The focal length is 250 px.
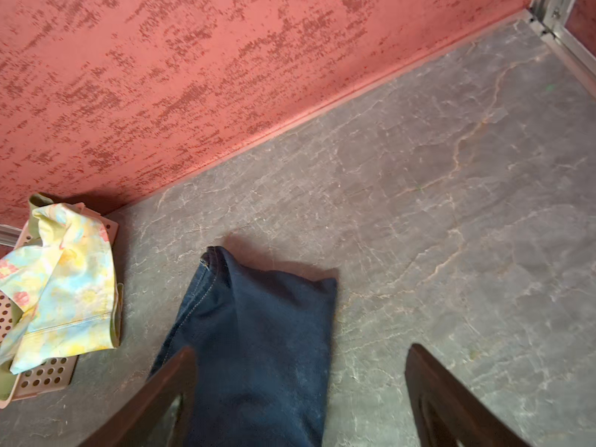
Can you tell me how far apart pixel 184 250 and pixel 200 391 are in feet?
0.727

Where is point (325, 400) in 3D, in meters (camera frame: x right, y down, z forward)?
(0.030, 0.184, 0.284)

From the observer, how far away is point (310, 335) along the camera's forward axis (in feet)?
0.999

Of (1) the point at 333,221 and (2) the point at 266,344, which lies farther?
(1) the point at 333,221

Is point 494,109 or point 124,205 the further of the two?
point 124,205

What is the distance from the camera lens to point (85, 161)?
49.3 centimetres

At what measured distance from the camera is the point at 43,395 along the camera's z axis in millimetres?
501

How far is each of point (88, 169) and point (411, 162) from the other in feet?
2.010

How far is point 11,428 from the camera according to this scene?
508mm

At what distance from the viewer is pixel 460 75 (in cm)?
34.8

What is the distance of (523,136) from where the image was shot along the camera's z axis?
0.949 feet

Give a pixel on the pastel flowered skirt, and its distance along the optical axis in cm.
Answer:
[60, 294], 45.3 cm

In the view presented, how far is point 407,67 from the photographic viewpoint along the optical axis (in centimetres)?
38.9

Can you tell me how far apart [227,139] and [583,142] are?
504 millimetres

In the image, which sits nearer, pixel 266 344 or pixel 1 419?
pixel 266 344

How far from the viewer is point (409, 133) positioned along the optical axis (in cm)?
35.1

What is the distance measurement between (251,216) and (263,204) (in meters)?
0.028

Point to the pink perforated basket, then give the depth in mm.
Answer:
(45, 375), 446 mm

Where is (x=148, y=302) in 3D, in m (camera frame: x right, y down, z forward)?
(-0.275, 0.135, 0.463)
